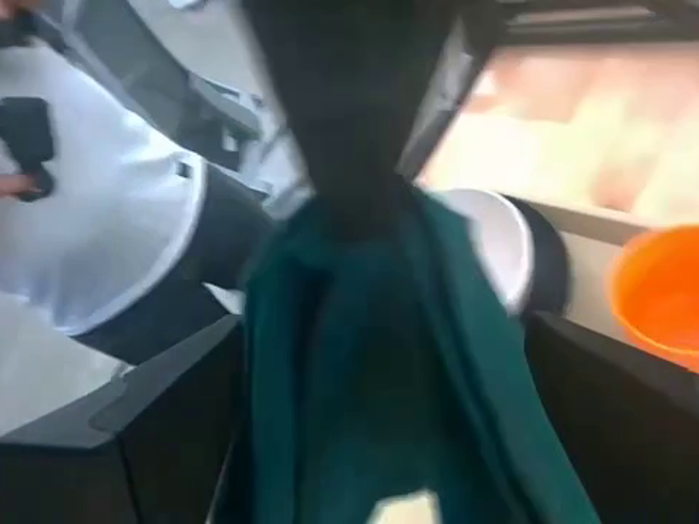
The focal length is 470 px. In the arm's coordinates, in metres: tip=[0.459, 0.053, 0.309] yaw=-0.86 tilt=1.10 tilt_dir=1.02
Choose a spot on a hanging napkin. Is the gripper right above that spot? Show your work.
Hanging napkin: pixel (373, 363)
Spot straight below the gripper: (387, 338)
Offset right in the image ~ -0.005 m
Offset up in the image ~ -0.005 m
Image right, in the arm's axes = (cos(yaw), sin(yaw)) = (cos(-0.86), sin(-0.86)) = (0.652, -0.758)
Image up, in the arm's axes = (-sin(yaw), cos(yaw)) = (0.758, 0.652)
Move = offset right * image right + offset up * image up = -0.005 * (0.652, -0.758) + (-0.005) * (0.758, 0.652) = (-0.007, 0.001) m
New position = tip + move = (0.459, 0.053) + (-0.007, 0.001) = (0.452, 0.054) m
Length of the move = sqrt((-0.007)**2 + 0.001**2) = 0.007 m
Lined up (within 0.02 m)? 0.007 < 0.02, so yes
